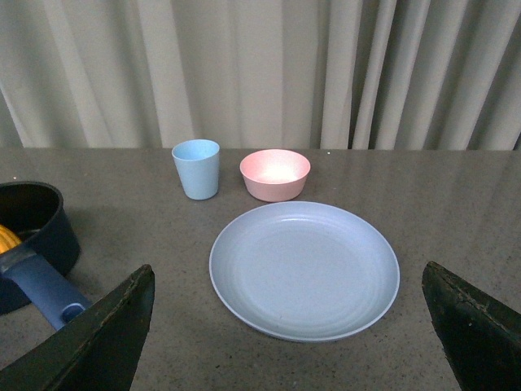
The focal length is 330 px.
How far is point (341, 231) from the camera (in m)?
0.453
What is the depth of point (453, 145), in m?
0.701
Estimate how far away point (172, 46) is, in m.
0.602
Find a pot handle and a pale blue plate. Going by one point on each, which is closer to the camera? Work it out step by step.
Pot handle: at (37, 285), depth ≈ 28.8 cm
Pale blue plate: at (303, 270), depth ≈ 40.6 cm
Compare the depths: 28.8 < 40.6
Answer: pot handle
